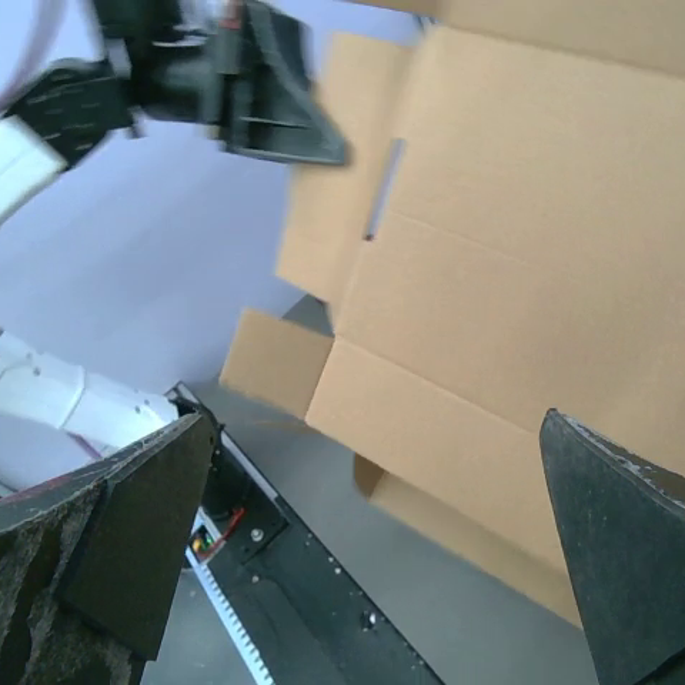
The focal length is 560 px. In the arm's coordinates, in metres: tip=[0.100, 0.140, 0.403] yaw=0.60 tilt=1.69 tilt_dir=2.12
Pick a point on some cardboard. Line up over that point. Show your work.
Cardboard: pixel (610, 246)
Where the gripper would land: below the image
Offset right in the image ≈ 0.089 m
Offset up in the image ≈ 0.132 m
Image right, in the arm's axes = (cos(yaw), sin(yaw)) = (cos(0.60), sin(0.60)) = (0.825, 0.565)
Image up, in the arm's axes = (-sin(yaw), cos(yaw)) = (-0.565, 0.825)
Move = offset right × image right + offset up × image up = 0.089 × (0.825, 0.565) + 0.132 × (-0.565, 0.825) = (-0.001, 0.159) m
New position = tip + move = (0.100, 0.140) + (-0.001, 0.159) = (0.099, 0.299) m
Distance to move = √((-0.001)² + 0.159²) = 0.159 m
Lined up already (within 0.02 m)? 0.159 ≥ 0.02, so no
